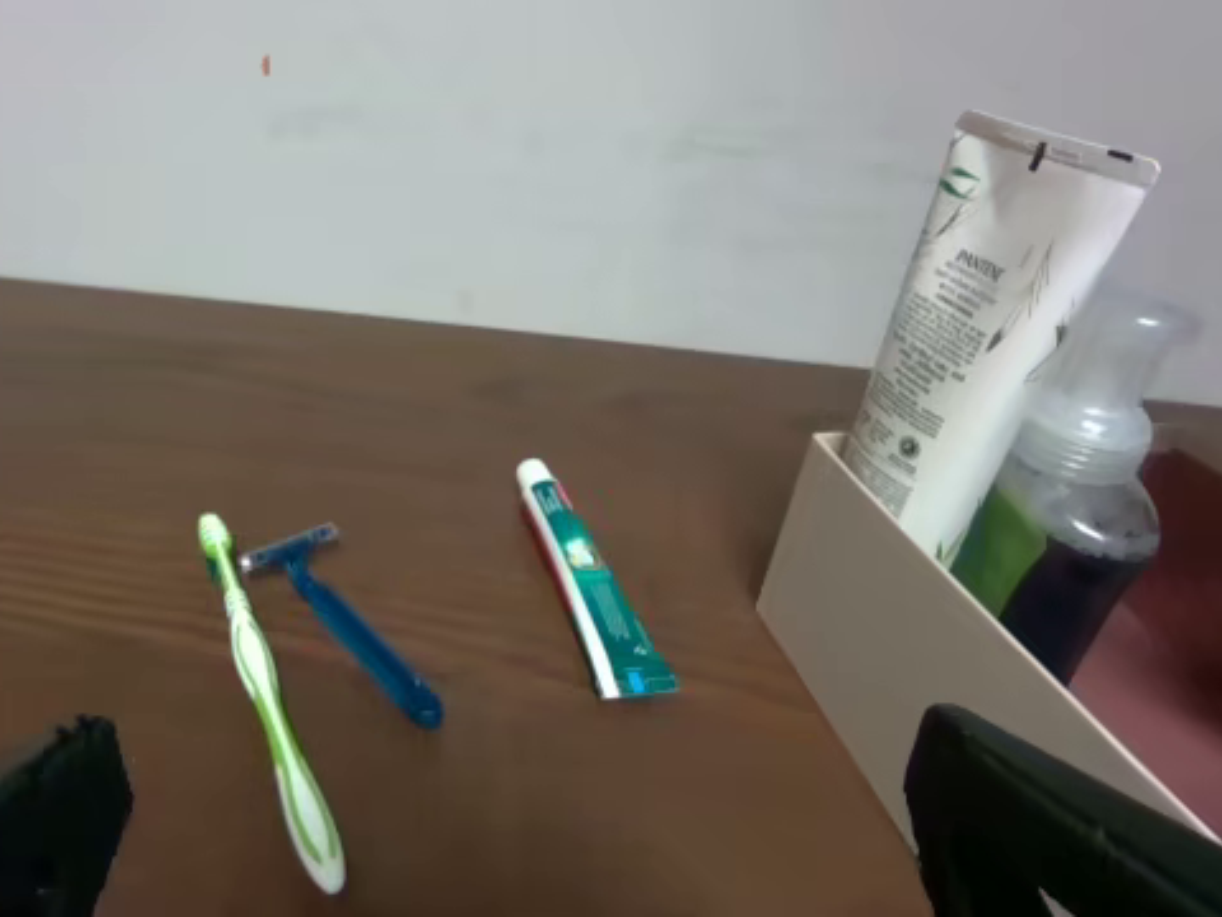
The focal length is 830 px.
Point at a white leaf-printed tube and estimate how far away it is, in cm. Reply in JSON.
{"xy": [1042, 192], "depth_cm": 24.6}
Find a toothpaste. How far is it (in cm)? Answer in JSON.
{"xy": [625, 661], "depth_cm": 32.5}
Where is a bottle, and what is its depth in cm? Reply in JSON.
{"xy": [1060, 546], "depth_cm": 26.9}
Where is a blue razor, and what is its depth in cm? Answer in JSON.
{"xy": [283, 556], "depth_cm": 37.1}
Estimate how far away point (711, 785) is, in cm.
29.1
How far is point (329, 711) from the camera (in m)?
0.30
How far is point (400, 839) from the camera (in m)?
0.26
